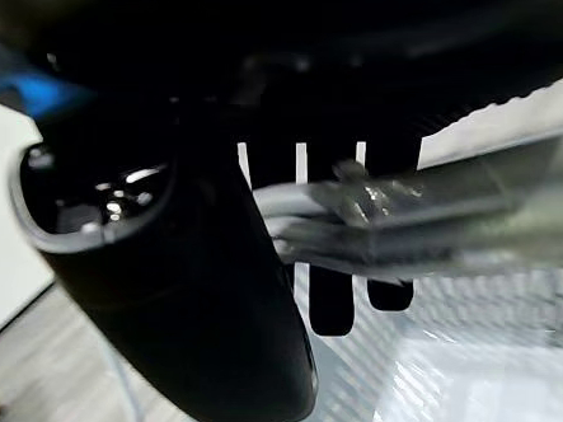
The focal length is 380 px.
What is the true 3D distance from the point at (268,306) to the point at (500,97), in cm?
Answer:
roughly 5.5 centimetres
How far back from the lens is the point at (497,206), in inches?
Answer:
roughly 3.3 inches
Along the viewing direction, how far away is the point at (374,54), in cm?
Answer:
roughly 5.5 centimetres
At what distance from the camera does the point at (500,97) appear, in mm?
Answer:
roughly 67 millimetres
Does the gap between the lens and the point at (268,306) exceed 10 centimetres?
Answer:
no
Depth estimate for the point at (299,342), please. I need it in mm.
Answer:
roughly 78 millimetres
